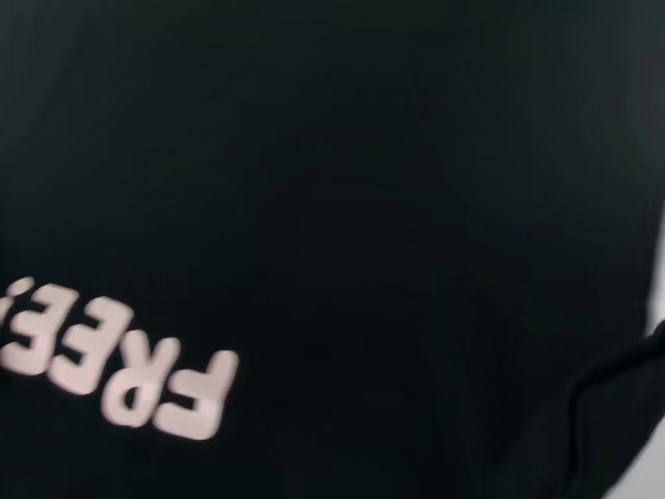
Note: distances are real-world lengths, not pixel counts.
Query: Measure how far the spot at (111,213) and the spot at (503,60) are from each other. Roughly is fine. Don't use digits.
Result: Ten inches
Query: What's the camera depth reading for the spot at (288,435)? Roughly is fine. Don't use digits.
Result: Twelve inches
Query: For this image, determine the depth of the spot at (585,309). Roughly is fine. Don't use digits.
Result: Eleven inches
